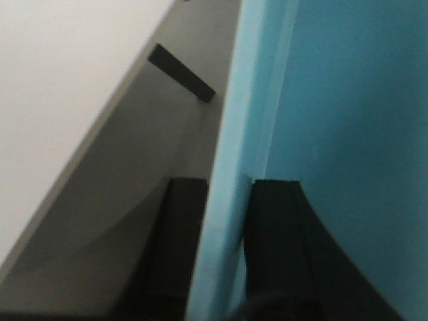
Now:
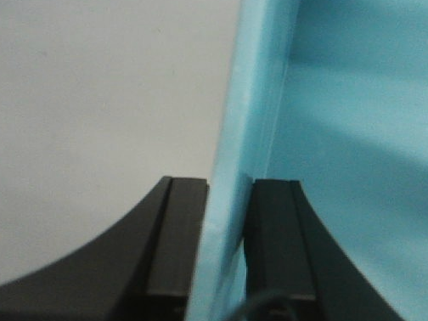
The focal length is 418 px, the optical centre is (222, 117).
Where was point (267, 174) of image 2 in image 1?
[265, 173]
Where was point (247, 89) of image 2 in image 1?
[242, 83]
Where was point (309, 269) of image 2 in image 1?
on the gripper
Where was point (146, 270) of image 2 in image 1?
on the gripper
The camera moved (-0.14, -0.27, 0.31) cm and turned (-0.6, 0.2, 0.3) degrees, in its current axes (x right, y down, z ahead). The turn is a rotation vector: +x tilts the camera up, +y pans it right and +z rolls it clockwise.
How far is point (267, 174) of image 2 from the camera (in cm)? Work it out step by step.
In image 1: (265, 173)
Lens distortion: small
Without the rotation = (265, 173) rotated by (0.6, -0.2, -0.3) degrees = (264, 168)
Disparity in y = 168 − 174 = -6 px, too small to triangulate
Estimated depth ≈ 19.1 cm
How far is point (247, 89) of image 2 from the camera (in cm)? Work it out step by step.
In image 1: (242, 83)
Lens distortion: small
Without the rotation = (242, 83) rotated by (0.6, -0.2, -0.3) degrees = (240, 78)
Disparity in y = 78 − 89 = -11 px
Pixels from centre = 78 − 117 = -39 px
Depth = (focal length × move down − pixels from centre × move ahead) ÷ disparity = (418 × (-0.27) − (-39) × 0.31) ÷ (-11) = (-112.86 − (-12.09)) ÷ (-11) = -100.77 ÷ (-11) = 9.2 cm
